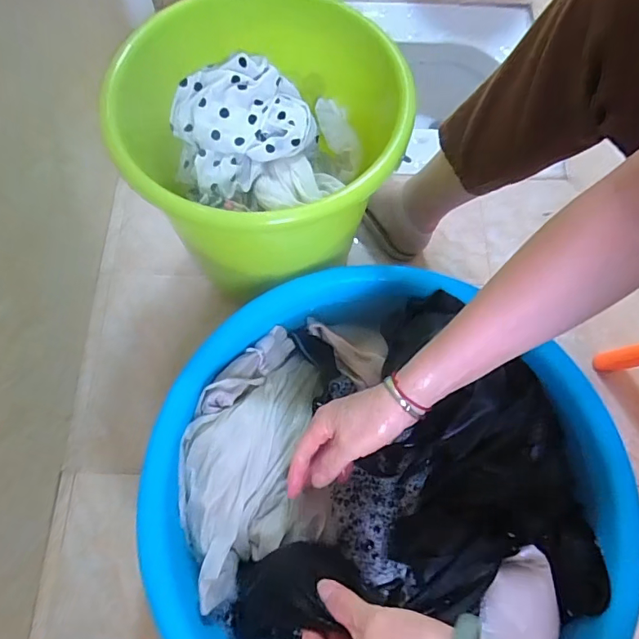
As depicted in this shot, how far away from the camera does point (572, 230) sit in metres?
0.328

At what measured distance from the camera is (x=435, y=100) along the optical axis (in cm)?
110.7

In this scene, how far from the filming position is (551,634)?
0.445 meters

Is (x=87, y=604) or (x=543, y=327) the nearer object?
(x=543, y=327)

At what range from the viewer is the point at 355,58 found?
1.967ft

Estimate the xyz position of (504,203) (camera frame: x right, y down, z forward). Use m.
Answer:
(0.310, -0.193, 0.803)

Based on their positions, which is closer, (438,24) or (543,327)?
(543,327)

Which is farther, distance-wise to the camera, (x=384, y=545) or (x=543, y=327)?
(x=384, y=545)

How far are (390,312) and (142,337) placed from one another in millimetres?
353

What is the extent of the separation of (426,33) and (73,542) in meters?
1.085

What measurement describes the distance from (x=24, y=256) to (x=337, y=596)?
0.522 metres

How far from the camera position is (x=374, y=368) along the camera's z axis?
53.8 cm

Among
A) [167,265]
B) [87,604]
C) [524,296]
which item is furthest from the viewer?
[167,265]

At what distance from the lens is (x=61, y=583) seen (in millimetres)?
587

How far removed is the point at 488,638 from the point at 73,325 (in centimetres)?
64.0

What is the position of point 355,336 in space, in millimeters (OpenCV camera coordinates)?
(45, 21, 591)

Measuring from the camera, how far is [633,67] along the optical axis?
38.6 cm

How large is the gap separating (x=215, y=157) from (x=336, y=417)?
0.357 meters

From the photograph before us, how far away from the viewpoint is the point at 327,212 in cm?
44.0

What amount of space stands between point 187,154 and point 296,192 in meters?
0.174

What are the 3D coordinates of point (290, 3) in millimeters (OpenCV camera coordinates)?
(-33, -356, 540)

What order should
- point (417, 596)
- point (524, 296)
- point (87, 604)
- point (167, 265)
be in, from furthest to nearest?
1. point (167, 265)
2. point (87, 604)
3. point (417, 596)
4. point (524, 296)

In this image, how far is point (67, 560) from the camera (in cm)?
59.5
